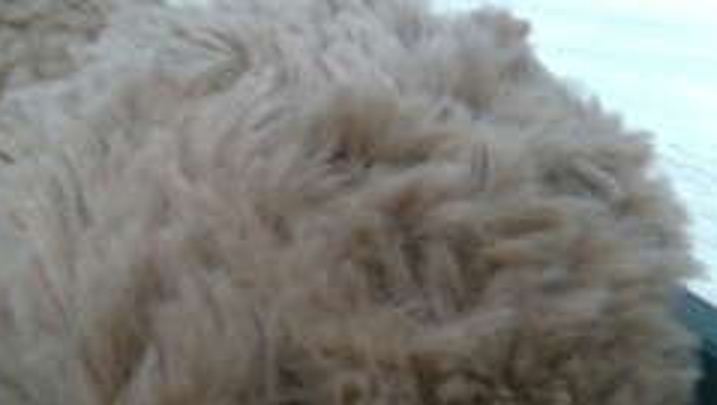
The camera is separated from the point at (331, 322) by 0.06 metres.
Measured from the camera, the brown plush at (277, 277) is 0.06 metres away.
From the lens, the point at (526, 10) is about 0.35 metres away.
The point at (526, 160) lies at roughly 0.07 metres from the camera.
